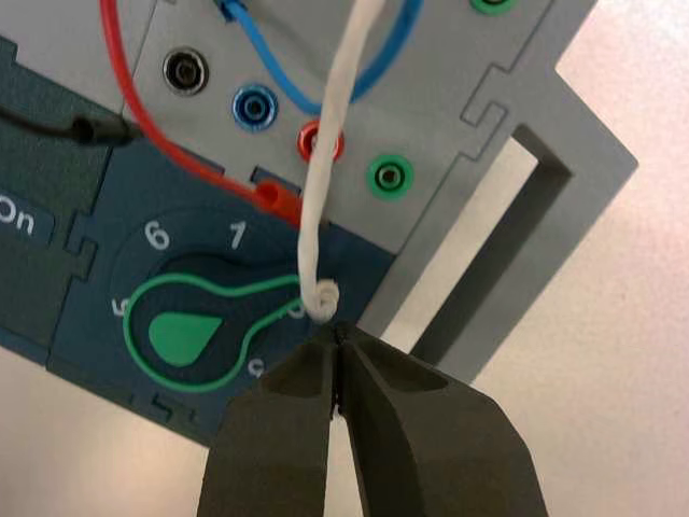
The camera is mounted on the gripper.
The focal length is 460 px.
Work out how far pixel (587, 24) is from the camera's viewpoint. 19.9 centimeters.
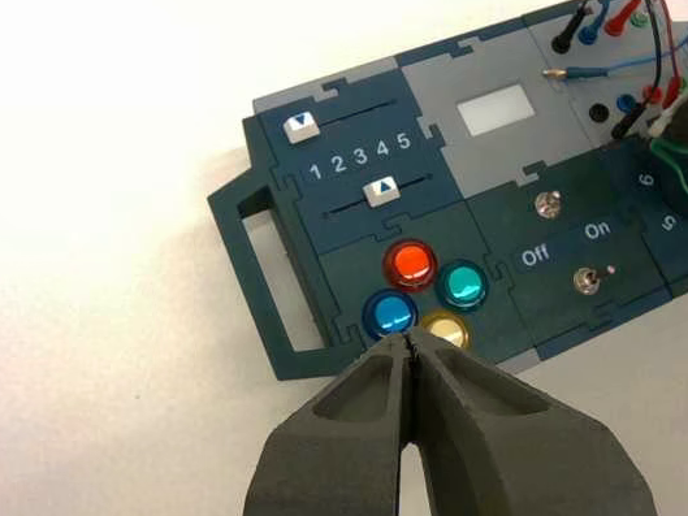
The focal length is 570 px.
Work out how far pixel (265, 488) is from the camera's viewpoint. 7.1 centimeters.
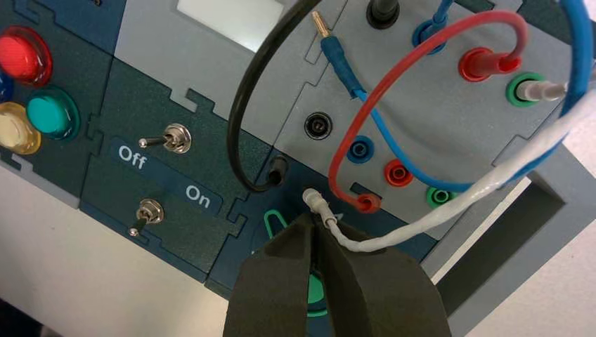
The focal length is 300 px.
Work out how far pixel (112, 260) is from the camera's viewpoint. 32.8 centimeters.
